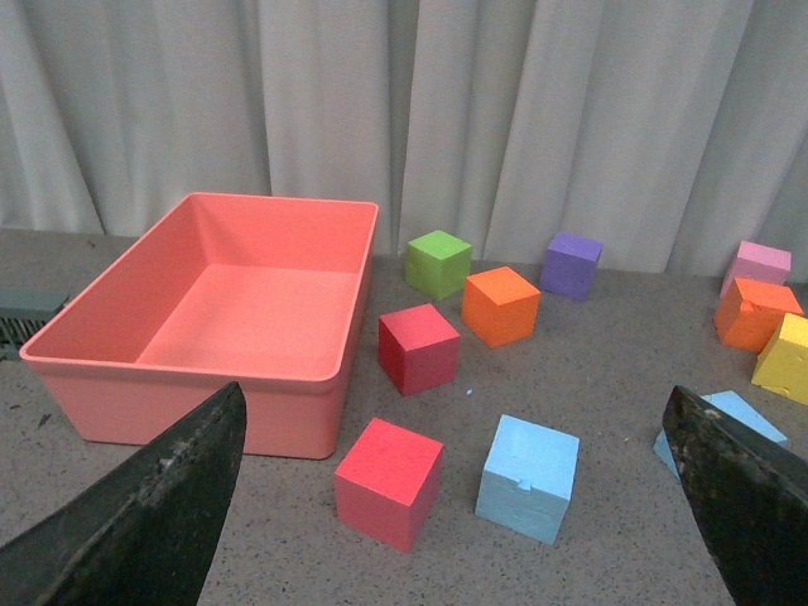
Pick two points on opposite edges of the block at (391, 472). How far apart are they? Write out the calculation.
Real size ≈ 8.0 cm
Edge pixels: (363, 532), (411, 431)
Size in the image = sqrt((411 - 363)^2 + (532 - 431)^2) = 112 px
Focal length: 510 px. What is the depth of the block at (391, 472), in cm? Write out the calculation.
Depth = focal length * real size / size in the image = 510 * 8.0 / 112 = 36.4 cm
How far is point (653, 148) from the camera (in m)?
0.638
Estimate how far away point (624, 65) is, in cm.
60.1
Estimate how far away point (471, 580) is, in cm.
34.8
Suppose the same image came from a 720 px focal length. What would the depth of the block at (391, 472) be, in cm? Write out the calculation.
Depth = focal length * real size / size in the image = 720 * 8.0 / 112 = 51.4 cm
